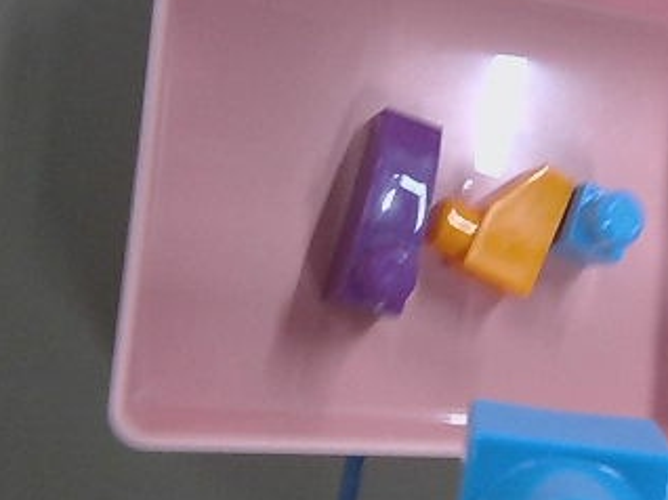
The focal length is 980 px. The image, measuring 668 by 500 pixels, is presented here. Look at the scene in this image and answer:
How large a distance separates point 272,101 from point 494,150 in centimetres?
11.8

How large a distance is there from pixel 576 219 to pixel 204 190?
0.591ft

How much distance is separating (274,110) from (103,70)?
0.257 ft

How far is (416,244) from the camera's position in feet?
1.489

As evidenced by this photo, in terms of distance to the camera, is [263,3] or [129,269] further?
[263,3]

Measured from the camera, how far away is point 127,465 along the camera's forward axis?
453 millimetres

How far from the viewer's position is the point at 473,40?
510mm

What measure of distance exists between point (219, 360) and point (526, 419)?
0.316 metres

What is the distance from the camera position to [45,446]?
44.6cm

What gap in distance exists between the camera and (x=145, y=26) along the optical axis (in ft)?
1.550

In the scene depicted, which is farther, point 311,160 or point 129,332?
point 311,160

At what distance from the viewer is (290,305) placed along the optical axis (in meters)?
0.477

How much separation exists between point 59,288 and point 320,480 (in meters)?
0.148

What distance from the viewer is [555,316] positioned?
50.9 centimetres

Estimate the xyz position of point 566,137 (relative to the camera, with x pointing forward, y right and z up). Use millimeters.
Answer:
(518, 125, 61)

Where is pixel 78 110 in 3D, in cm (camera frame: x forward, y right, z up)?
(46.3, -11.4, 6.3)

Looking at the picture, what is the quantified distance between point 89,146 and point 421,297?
17.2 centimetres

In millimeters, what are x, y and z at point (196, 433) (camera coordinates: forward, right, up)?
(380, -52, -70)

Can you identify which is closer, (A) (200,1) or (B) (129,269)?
(B) (129,269)

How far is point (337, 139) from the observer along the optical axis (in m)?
0.489

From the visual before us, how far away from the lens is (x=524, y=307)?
1.658 ft
